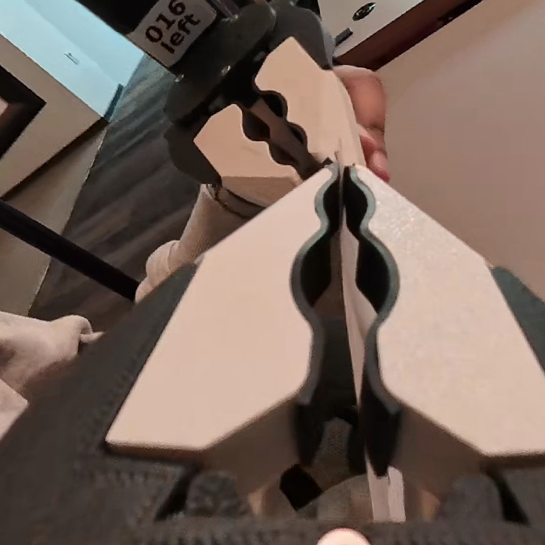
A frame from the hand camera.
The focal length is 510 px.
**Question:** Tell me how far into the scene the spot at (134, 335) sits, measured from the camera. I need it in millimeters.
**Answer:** 86 mm

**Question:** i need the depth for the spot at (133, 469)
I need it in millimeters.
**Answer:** 69 mm

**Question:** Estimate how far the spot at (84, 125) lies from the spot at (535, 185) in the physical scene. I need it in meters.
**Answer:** 4.274 m

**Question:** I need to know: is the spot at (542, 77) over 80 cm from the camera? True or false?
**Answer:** False

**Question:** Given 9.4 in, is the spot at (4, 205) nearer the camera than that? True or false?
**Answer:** False

